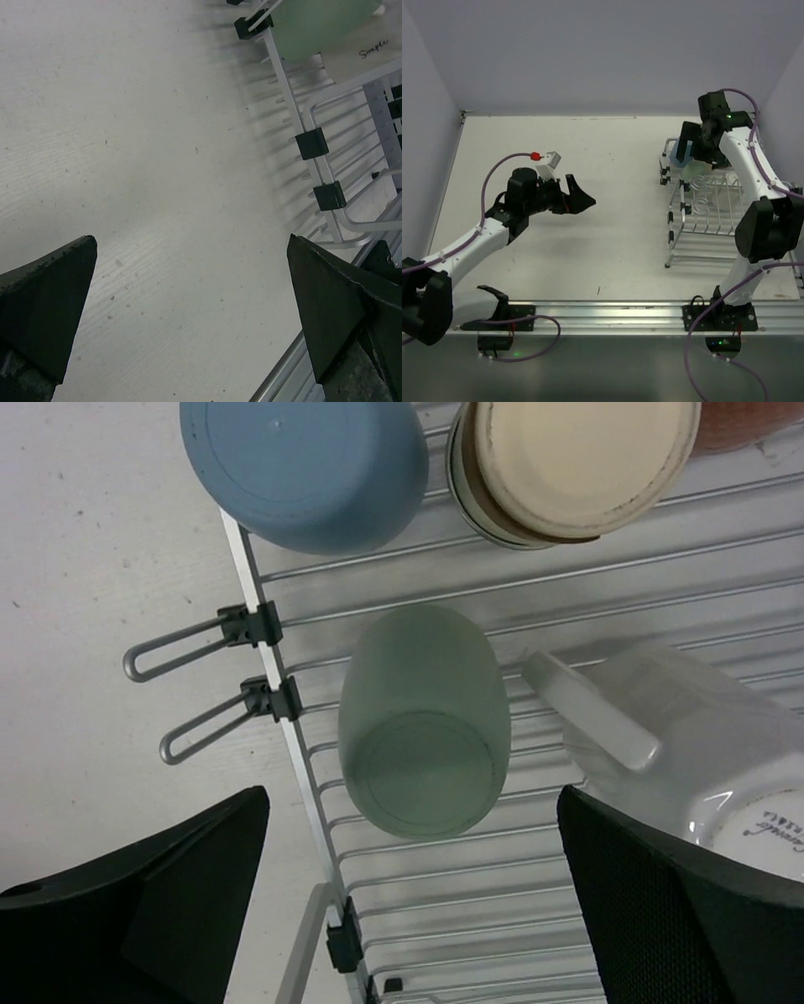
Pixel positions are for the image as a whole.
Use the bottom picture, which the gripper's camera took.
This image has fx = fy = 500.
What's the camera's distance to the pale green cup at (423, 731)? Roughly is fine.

15 centimeters

